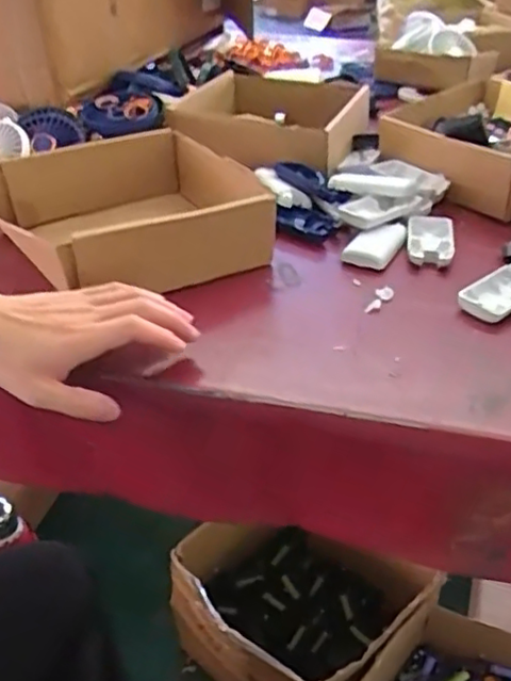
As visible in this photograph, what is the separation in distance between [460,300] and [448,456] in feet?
0.600

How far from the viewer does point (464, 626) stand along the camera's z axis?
0.863 m

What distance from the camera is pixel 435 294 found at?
616mm

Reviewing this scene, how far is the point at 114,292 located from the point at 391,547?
29.3 cm

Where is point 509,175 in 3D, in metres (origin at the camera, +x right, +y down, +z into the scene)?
(0.273, -0.171, 0.738)

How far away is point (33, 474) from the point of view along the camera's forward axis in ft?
1.899

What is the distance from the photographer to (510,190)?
748mm

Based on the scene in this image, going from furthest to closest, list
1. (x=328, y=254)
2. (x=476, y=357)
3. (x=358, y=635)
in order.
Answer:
(x=358, y=635)
(x=328, y=254)
(x=476, y=357)

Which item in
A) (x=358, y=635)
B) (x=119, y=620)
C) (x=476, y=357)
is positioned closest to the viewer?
(x=476, y=357)

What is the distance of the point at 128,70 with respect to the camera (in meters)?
0.920

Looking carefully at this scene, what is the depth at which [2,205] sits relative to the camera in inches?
27.53

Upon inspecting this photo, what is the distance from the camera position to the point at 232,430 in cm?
50.8

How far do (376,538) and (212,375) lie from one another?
0.184 meters

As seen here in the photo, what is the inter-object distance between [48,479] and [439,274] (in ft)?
1.337

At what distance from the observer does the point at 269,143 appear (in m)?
0.819

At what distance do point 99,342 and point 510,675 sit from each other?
0.758 m

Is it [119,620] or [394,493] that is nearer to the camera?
[394,493]

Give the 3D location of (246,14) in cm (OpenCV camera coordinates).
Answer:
(-0.9, -52.9, 124.1)

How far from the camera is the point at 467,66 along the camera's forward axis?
1.110 metres

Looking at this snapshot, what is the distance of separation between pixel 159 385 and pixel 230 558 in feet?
2.252

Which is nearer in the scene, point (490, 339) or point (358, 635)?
point (490, 339)

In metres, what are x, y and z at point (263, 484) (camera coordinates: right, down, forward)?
(0.007, 0.116, 0.520)

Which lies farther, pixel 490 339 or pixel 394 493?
pixel 490 339
